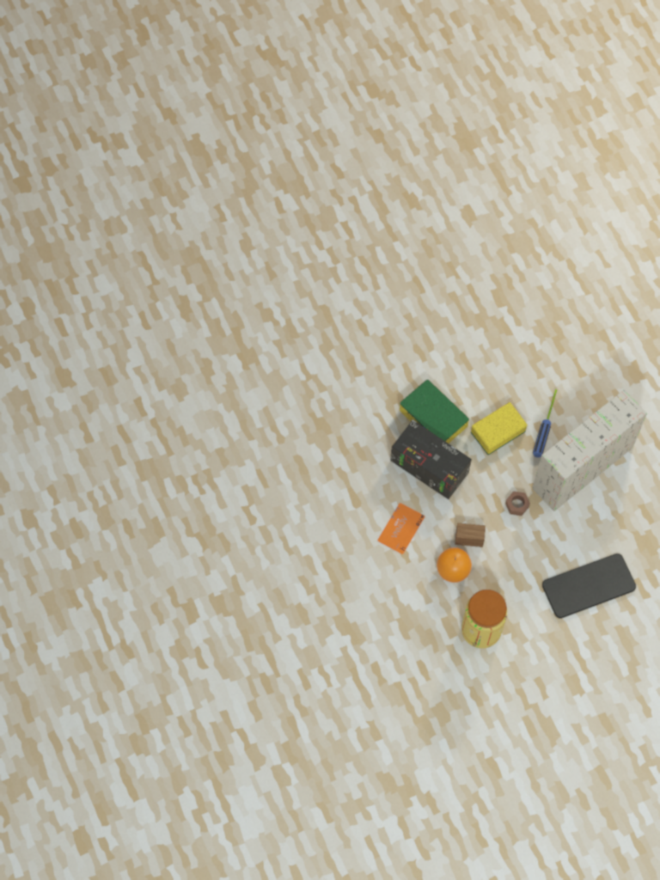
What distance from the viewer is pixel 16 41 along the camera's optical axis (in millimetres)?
3692

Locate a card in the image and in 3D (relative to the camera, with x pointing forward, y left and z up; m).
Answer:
[400,528], at (3.279, -0.129, -0.161)

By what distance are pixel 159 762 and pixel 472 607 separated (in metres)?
0.600

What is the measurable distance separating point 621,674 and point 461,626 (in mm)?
292

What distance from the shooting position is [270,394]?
11.104 ft

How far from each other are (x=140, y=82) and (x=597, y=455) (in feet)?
4.039

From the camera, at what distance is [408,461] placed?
3274 millimetres

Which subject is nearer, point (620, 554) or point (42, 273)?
point (620, 554)

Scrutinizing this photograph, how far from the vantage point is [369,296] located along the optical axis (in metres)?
3.467

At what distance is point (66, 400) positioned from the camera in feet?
11.076

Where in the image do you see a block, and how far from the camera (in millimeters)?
[470,534], 3233 millimeters

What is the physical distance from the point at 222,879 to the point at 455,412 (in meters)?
0.940

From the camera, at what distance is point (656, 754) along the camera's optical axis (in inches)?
122.85

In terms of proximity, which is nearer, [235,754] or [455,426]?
[235,754]

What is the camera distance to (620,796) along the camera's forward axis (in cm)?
309.1

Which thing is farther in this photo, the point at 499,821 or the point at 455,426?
the point at 455,426

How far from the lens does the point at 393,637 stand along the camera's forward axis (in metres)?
3.200

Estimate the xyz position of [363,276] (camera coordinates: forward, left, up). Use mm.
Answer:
(3484, -65, 315)

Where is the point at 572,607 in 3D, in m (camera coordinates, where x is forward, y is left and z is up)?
(3.215, -0.432, -0.297)
